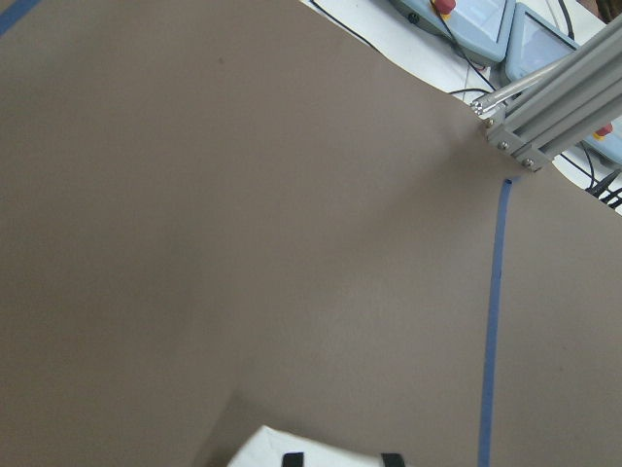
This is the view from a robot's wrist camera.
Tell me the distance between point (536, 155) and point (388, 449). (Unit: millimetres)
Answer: 312mm.
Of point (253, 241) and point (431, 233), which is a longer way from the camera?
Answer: Point (431, 233).
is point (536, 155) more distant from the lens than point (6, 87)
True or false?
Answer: True.
